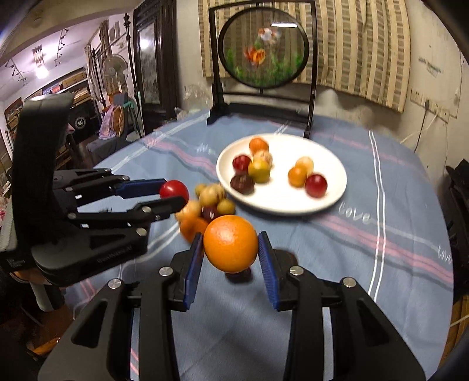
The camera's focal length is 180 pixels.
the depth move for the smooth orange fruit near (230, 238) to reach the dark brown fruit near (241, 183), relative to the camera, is farther
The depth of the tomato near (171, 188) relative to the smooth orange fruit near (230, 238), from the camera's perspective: farther.
